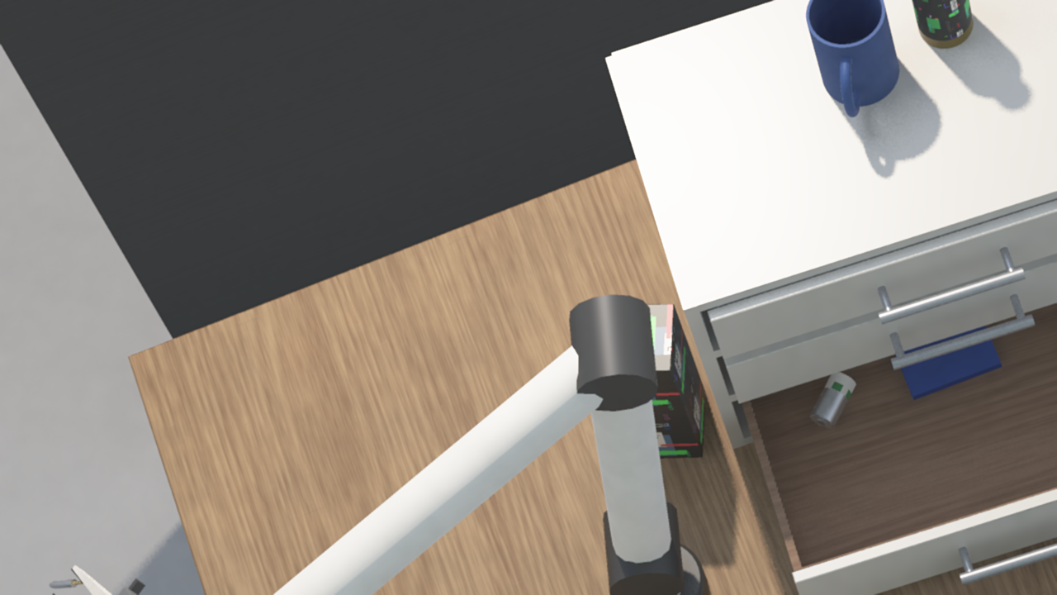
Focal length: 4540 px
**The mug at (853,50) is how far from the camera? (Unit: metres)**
roughly 4.15 m

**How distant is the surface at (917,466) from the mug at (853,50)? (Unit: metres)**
roughly 0.46 m

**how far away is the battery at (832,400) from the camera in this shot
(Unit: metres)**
roughly 4.40 m

